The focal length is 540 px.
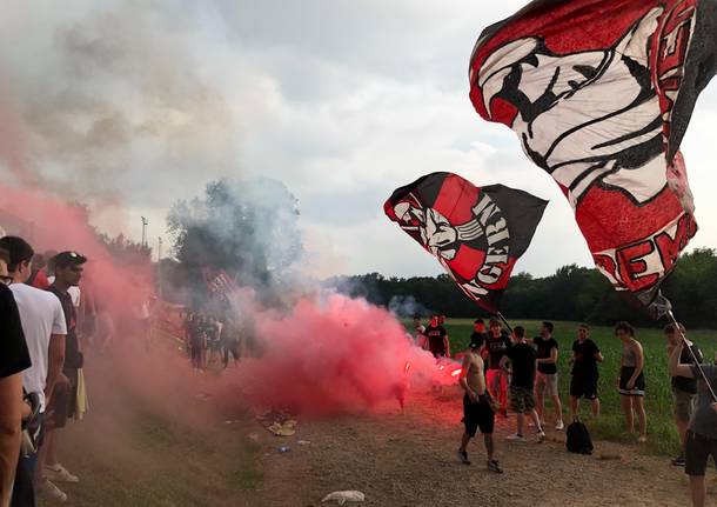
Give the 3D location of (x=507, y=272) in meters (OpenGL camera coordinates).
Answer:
(2.81, -0.36, -10.28)

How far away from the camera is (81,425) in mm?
7738

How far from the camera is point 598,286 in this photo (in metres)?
73.1

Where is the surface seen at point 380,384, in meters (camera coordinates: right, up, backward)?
(0.51, -3.08, -12.81)

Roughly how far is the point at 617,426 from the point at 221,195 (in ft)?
70.3

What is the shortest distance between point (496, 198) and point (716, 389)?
6385 mm

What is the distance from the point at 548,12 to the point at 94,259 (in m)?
12.5

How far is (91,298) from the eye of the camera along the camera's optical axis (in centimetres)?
1036

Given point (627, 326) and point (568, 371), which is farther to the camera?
point (568, 371)

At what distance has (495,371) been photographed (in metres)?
11.8

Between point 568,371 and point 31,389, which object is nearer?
point 31,389

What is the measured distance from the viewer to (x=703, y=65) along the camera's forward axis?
425 cm

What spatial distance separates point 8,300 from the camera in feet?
7.56

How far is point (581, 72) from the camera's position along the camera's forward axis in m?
5.34

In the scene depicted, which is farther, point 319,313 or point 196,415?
point 319,313

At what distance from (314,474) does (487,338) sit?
5.72 metres

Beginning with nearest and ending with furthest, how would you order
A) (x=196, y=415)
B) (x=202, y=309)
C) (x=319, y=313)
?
(x=196, y=415) → (x=319, y=313) → (x=202, y=309)

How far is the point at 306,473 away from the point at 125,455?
2.51 m

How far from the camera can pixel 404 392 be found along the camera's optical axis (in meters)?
13.5

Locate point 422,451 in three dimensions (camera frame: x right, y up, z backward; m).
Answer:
(1.08, -3.32, -9.12)

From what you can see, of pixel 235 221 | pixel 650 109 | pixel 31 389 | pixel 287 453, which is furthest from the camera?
pixel 235 221

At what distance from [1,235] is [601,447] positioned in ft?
31.1

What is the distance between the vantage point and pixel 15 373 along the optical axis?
229cm
